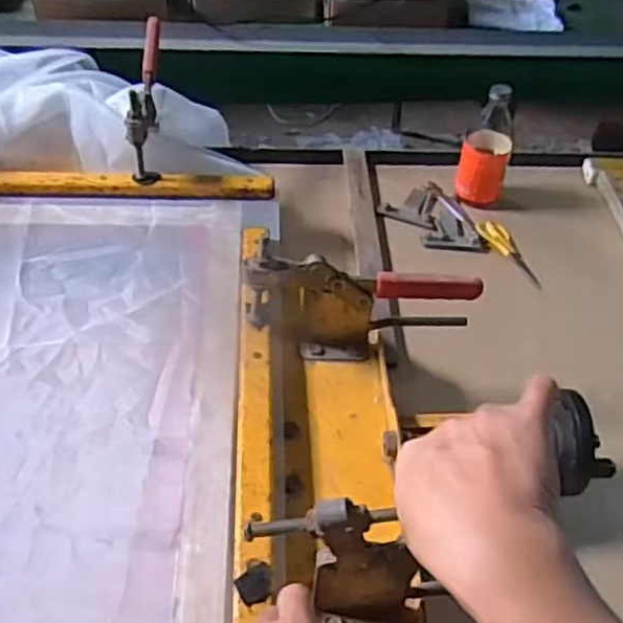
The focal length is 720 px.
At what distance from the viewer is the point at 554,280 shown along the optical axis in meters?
0.938

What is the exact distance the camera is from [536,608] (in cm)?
29.7

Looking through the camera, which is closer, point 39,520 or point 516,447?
point 516,447

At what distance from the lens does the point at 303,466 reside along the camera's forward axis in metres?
0.638

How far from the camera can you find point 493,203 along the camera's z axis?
1042 mm

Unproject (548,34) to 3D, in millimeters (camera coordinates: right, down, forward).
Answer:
(506, -590, 1565)

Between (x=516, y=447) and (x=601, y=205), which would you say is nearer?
(x=516, y=447)

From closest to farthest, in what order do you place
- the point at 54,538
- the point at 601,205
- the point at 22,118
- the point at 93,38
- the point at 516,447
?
the point at 516,447, the point at 54,538, the point at 22,118, the point at 601,205, the point at 93,38

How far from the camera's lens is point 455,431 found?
0.383 metres

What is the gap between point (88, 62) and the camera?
1.085 meters

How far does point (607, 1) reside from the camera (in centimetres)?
178.0

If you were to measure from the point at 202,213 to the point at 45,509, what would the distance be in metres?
0.423

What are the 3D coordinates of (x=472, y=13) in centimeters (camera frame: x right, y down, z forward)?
(35.6, -65.5, 162.1)

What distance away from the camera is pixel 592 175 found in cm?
108.9

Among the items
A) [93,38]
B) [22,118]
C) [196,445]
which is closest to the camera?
[196,445]

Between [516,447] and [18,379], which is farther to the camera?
[18,379]

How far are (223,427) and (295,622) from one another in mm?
257

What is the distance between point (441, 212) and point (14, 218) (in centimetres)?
56.2

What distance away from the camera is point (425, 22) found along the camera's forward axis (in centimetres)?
160.1

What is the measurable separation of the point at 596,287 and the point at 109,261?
60.3 centimetres

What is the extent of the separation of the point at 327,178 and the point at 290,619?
77.0cm

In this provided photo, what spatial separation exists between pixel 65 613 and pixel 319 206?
26.08 inches

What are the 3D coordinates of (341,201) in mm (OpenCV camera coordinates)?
(44, -156, 1037)
